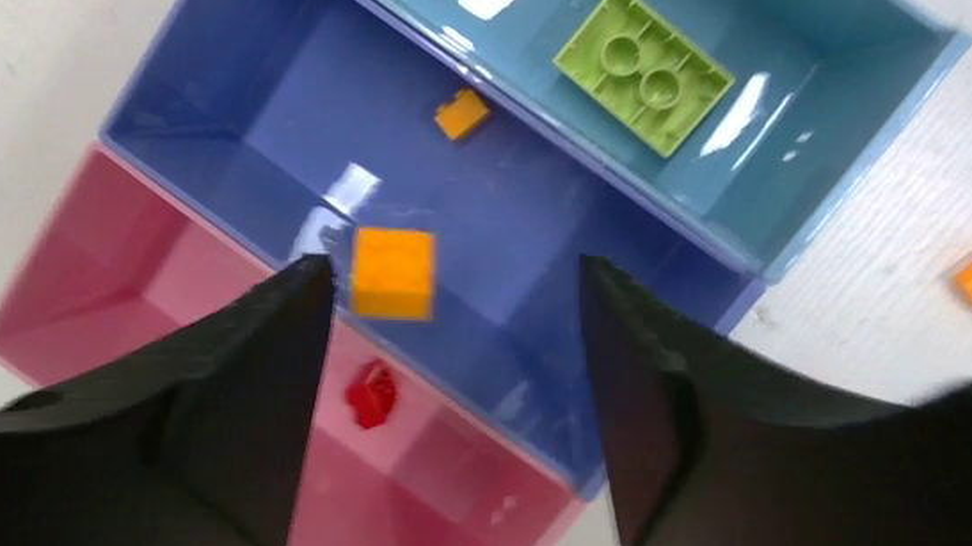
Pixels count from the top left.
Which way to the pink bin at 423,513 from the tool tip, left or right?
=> left
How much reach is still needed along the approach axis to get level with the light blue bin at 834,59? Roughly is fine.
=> 0.09 m
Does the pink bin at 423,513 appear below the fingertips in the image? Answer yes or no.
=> yes
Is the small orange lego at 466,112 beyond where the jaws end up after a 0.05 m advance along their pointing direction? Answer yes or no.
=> yes
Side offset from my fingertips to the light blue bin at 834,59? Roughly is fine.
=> right by 0.12 m
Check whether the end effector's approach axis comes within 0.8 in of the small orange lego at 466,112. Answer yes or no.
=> no
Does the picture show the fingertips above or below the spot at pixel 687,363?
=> above
